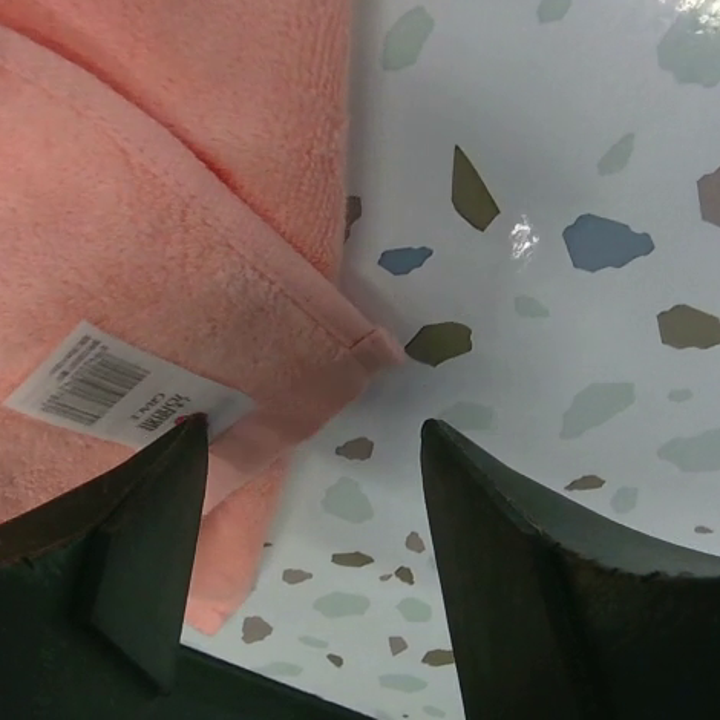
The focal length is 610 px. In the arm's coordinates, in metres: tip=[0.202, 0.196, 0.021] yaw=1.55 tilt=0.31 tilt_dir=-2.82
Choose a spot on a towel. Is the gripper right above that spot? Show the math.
Towel: at (49, 160)
Spot straight below the gripper: (316, 414)
Gap right in the image ≈ -0.057 m
Gap up in the image ≈ 0.063 m
Image right, in the arm's axes = (cos(yaw), sin(yaw)) = (cos(1.55), sin(1.55)) = (0.021, 1.000)
Image up, in the arm's axes = (-sin(yaw), cos(yaw)) = (-1.000, 0.021)
Move = gap right × image right + gap up × image up = -0.057 × (0.021, 1.000) + 0.063 × (-1.000, 0.021) = (-0.064, -0.056) m
Target = tip + move = (0.202, 0.196) + (-0.064, -0.056) = (0.138, 0.140) m
Length of the move = √((-0.064)² + (-0.056)²) = 0.085 m
Lined up (within 0.02 m)? 0.085 ≥ 0.02, so no
